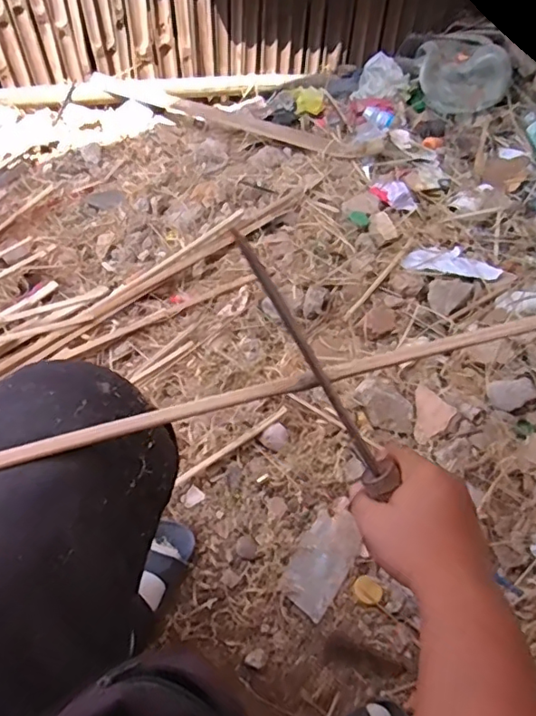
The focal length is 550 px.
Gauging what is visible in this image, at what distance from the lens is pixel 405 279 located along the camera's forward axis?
105.8cm

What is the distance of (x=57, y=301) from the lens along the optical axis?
3.457 ft

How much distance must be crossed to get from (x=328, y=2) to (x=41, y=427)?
1401 mm

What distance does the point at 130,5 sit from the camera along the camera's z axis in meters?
1.26

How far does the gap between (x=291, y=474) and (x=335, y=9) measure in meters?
1.22

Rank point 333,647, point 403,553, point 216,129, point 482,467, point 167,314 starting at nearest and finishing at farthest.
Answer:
point 403,553 < point 333,647 < point 482,467 < point 167,314 < point 216,129

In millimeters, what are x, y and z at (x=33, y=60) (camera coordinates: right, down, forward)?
(-548, -696, 1288)

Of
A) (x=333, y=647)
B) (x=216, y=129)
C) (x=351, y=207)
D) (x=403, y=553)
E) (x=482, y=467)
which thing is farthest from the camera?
(x=216, y=129)

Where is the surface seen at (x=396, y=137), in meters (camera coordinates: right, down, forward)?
(0.313, -0.539, 1.346)

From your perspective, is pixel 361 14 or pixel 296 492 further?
pixel 361 14

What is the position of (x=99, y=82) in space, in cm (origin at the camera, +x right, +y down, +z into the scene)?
(-41.0, -66.8, 133.8)

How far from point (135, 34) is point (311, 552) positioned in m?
1.22

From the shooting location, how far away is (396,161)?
1273 mm

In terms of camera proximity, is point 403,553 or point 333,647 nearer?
point 403,553

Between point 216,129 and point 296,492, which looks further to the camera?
point 216,129

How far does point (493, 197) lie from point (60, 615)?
117.4 cm

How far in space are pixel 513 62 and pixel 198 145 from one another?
84.8 cm

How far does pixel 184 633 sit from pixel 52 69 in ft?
4.15

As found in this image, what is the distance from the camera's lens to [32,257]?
1.07 metres

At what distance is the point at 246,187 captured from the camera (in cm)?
121.3

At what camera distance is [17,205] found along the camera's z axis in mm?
1149

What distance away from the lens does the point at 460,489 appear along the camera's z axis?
0.41m

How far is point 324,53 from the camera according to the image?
1.47m
